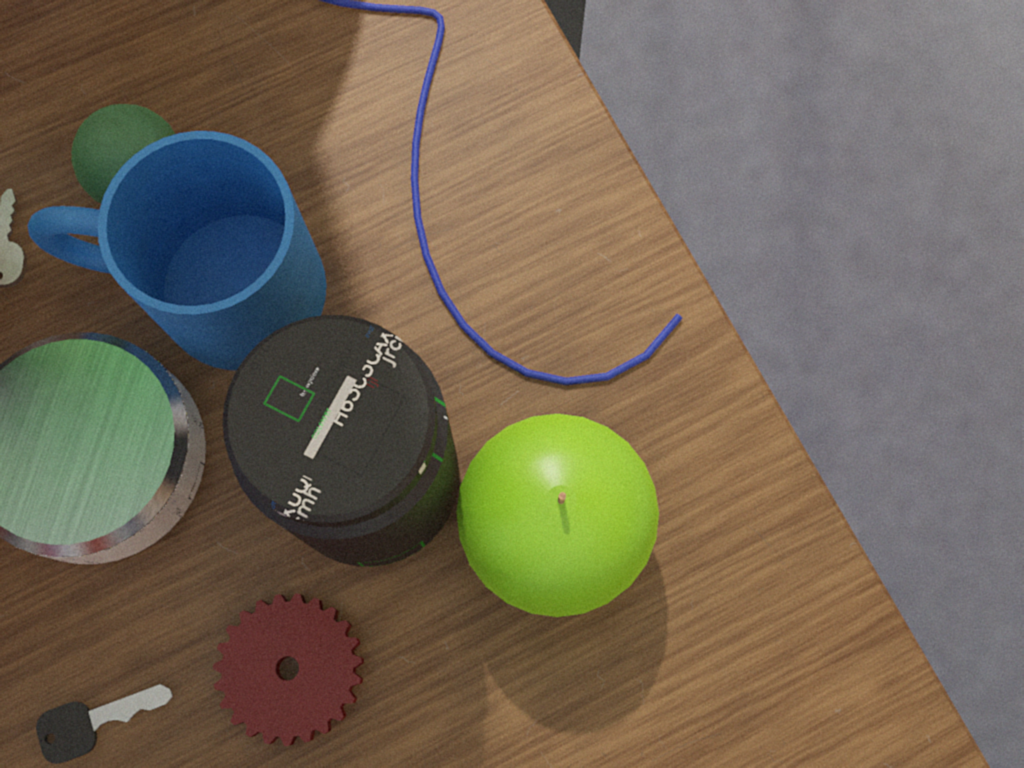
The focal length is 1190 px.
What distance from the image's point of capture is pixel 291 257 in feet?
1.380

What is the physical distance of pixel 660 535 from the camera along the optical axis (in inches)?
18.30

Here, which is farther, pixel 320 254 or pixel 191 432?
pixel 320 254

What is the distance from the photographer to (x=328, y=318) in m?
0.365

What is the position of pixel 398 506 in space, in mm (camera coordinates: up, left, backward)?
(-38, 35, -368)

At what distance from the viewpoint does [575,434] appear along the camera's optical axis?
41.4 cm

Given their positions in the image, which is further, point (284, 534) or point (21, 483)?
point (284, 534)

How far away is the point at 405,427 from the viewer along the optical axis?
1.170ft

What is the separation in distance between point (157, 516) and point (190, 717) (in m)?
0.078

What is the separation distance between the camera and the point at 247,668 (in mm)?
444

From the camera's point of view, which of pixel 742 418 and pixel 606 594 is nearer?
pixel 606 594

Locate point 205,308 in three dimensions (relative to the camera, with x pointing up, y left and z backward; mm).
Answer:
(26, 105, -408)

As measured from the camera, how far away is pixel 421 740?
0.446 m

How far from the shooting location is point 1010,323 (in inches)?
29.54

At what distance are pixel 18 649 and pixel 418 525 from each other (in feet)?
0.563

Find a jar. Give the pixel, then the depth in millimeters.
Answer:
[343,439], 356 millimeters

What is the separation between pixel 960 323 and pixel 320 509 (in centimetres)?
58.9

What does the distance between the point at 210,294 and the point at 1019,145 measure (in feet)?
1.468
